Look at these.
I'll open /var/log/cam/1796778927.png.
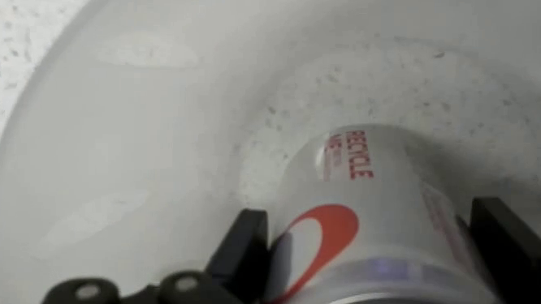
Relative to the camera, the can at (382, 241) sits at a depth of 0.127 metres.
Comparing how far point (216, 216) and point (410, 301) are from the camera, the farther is point (216, 216).
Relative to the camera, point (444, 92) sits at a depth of 0.199 metres.
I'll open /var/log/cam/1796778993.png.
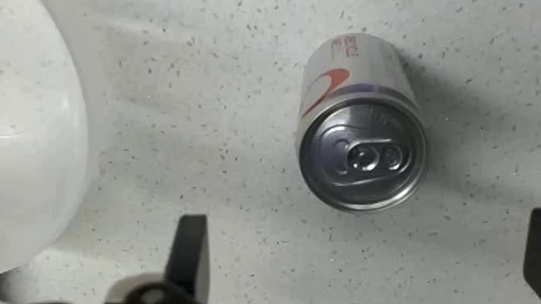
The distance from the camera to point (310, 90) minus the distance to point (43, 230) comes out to -0.044 metres.
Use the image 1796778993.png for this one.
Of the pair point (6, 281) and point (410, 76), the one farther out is point (6, 281).
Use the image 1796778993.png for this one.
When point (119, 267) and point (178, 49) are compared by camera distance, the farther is point (119, 267).
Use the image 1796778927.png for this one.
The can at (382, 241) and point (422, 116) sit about 0.085 metres from each other.
